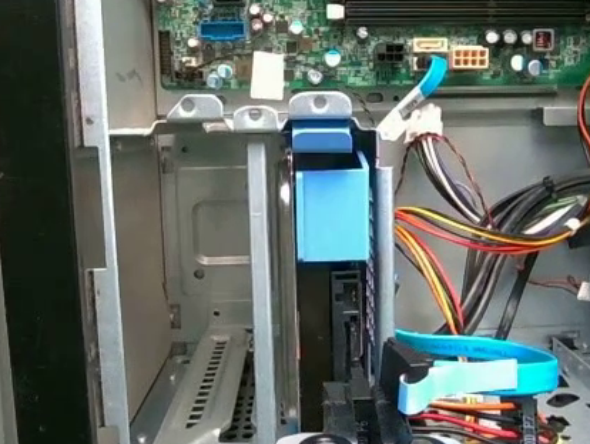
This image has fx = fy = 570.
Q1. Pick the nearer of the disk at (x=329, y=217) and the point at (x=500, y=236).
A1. The disk at (x=329, y=217)

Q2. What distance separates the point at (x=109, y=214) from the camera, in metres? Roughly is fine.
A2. 0.15 m

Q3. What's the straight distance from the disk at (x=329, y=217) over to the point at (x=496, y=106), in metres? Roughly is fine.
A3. 0.19 m

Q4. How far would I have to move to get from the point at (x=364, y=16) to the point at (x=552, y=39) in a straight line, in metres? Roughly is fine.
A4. 0.10 m

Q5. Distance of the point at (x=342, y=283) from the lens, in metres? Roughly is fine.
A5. 0.17 m

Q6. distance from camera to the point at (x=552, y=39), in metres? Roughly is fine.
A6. 0.29 m

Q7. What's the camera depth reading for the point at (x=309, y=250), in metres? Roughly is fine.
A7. 0.17 m

